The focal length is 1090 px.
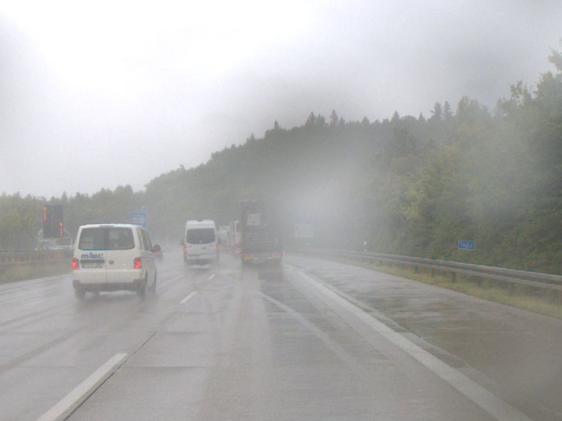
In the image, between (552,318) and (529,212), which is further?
(529,212)

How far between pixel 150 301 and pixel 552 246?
16.6 m

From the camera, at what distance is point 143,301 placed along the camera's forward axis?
27114mm

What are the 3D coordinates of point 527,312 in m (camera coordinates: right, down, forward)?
(5.18, 2.03, 22.83)

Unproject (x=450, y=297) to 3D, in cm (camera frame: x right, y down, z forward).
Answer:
(562, 275, 3618)

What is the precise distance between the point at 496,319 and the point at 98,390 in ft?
85.1

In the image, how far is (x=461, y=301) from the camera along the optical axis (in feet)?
118

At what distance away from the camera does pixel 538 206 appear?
42.2 meters

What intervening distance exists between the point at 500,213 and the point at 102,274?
24.7 metres

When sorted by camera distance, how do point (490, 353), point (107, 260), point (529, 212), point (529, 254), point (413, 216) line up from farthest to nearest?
1. point (413, 216)
2. point (529, 254)
3. point (529, 212)
4. point (490, 353)
5. point (107, 260)

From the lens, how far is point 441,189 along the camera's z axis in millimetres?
62277

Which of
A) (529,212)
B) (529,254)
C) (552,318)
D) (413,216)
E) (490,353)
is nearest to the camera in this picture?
(552,318)

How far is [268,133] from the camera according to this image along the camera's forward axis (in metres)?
67.0

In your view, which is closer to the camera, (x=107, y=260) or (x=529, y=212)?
(x=107, y=260)

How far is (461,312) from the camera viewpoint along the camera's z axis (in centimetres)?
3586

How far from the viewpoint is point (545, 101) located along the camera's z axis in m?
40.5

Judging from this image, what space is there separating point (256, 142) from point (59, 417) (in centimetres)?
5781

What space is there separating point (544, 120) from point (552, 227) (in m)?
3.76

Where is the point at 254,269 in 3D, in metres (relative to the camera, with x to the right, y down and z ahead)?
(-1.58, 3.48, 66.95)

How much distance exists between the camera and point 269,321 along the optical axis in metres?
66.8

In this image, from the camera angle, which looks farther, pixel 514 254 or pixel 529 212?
pixel 514 254

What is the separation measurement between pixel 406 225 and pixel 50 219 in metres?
22.2

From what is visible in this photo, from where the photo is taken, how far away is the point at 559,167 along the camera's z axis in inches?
1475
